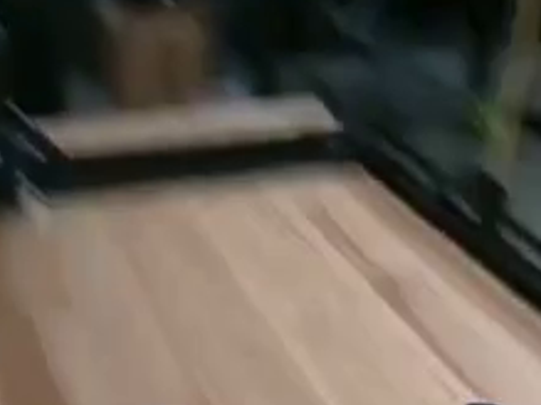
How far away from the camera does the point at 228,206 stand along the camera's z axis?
68.0cm

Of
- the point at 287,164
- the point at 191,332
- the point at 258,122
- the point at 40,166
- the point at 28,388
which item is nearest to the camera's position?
the point at 28,388

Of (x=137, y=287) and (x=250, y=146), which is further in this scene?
(x=250, y=146)

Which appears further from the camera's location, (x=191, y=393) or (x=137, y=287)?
(x=137, y=287)

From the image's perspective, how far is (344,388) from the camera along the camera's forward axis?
1.526 feet

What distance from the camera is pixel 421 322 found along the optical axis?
0.537m

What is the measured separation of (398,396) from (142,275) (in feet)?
0.684

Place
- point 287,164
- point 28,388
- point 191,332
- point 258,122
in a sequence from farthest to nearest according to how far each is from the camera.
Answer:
point 258,122, point 287,164, point 191,332, point 28,388

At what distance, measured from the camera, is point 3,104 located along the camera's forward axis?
0.638 m

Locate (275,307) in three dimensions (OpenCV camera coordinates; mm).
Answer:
(3, 72, 543)

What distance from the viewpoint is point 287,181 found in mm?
734

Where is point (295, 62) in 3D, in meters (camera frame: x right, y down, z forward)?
(0.106, -0.602, 3.609)

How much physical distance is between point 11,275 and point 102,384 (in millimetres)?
145

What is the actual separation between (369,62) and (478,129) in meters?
0.580

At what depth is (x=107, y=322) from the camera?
1.693ft

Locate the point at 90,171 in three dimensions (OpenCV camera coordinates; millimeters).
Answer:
(-158, -26, 705)

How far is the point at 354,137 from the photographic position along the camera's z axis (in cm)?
80.5

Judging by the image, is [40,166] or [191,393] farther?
[40,166]

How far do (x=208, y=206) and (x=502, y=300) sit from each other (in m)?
0.252

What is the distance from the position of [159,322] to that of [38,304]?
0.084 meters

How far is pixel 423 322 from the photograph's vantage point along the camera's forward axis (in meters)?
0.537

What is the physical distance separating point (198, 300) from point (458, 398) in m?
0.187

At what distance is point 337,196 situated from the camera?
2.337 feet
